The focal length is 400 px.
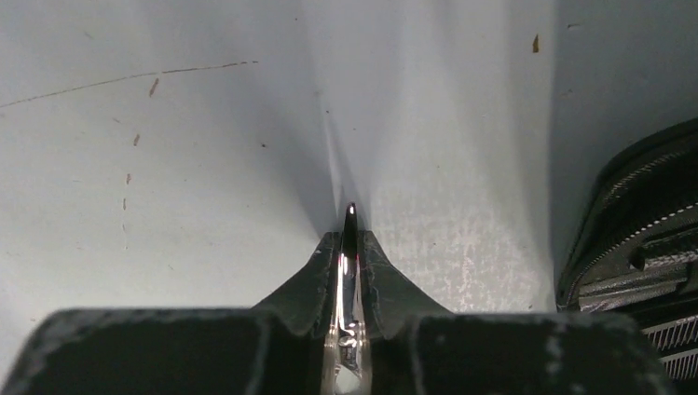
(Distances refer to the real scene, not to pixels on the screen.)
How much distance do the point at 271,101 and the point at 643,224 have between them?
10.4cm

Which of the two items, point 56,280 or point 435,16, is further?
point 56,280

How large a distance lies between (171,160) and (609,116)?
143mm

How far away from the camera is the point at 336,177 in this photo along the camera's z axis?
137 mm

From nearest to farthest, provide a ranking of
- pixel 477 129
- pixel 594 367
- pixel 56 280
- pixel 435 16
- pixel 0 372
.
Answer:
pixel 594 367 < pixel 435 16 < pixel 477 129 < pixel 56 280 < pixel 0 372

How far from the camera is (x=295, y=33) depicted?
110mm

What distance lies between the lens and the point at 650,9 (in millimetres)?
110

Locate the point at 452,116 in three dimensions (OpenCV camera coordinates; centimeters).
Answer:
(3.3, -2.6, 12.6)

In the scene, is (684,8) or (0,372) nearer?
(684,8)

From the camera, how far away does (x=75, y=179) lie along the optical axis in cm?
13.2

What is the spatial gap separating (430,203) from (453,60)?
5.1cm

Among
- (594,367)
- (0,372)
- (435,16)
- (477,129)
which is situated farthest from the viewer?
(0,372)

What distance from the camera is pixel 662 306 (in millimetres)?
171

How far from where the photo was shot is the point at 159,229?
14.6 cm

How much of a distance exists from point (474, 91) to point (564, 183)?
0.052 m

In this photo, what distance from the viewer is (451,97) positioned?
0.122 meters

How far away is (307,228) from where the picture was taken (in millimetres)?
149

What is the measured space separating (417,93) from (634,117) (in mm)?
74

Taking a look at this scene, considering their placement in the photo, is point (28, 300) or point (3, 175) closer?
point (3, 175)

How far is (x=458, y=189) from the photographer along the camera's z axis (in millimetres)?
142

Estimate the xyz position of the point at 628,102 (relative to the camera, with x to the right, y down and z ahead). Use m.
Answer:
(0.090, -0.031, 0.125)

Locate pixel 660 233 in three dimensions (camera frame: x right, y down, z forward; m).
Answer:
(0.099, 0.011, 0.125)

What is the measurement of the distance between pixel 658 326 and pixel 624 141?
9.5 cm
